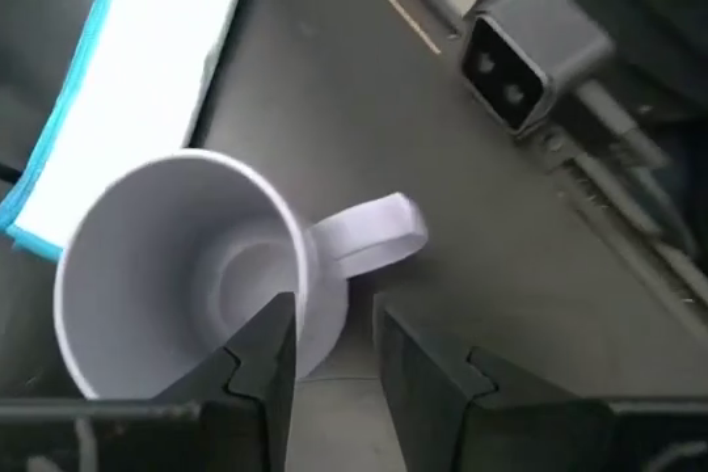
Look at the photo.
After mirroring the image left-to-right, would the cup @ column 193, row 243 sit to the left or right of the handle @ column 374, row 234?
Right
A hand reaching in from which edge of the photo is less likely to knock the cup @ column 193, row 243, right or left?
Right
